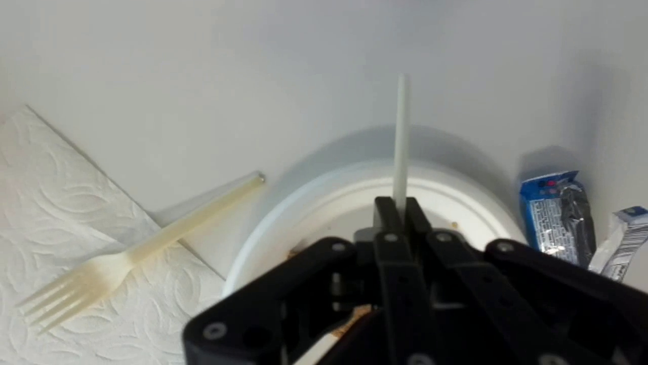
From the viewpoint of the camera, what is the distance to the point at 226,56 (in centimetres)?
22.7

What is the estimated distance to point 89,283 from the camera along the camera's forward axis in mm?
221

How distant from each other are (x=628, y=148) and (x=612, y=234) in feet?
0.388

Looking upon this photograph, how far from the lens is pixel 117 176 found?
22.3 cm

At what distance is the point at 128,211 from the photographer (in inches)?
8.86

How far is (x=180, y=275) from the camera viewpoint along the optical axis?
23.1 centimetres

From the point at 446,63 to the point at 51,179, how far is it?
0.838ft

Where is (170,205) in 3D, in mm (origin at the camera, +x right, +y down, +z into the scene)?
(-97, 13, 229)

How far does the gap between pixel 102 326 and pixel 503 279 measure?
0.232 m

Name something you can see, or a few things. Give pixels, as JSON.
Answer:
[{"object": "cake", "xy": [356, 316]}, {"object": "knife", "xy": [401, 136]}]

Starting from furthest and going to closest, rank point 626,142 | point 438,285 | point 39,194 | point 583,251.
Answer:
1. point 626,142
2. point 583,251
3. point 39,194
4. point 438,285

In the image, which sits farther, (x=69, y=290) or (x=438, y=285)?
(x=69, y=290)

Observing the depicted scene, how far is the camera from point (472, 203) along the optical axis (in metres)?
0.243

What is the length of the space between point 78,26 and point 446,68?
226 millimetres

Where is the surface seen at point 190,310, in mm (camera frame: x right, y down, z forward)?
(-86, 80, 235)

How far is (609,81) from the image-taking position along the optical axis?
274 mm

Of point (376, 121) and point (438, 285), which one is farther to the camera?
point (376, 121)

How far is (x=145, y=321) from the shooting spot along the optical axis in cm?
23.0
